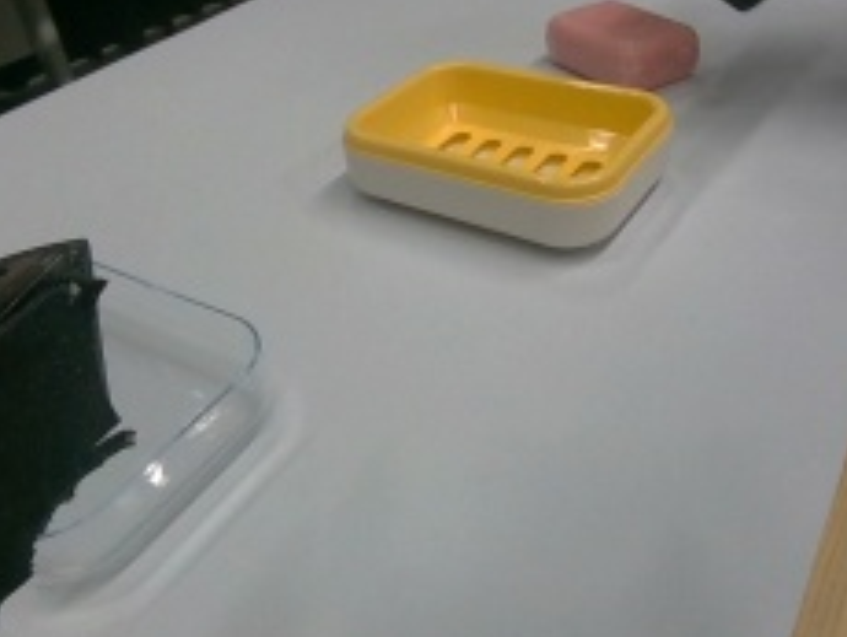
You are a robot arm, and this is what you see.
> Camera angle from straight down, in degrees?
51
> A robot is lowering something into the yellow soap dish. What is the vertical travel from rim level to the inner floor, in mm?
26
